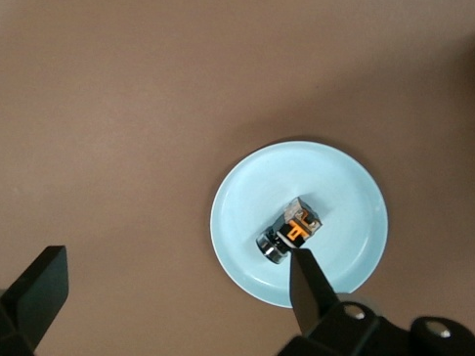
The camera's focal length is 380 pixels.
Would the blue plate at pixel (x=284, y=170) remain out ahead of the end effector after it moves 4.7 inches forward? True or false?
Answer: True
Give the horizontal offset in the image from the fingertips to the blue plate at pixel (x=284, y=170).
Answer: 3.9 inches right
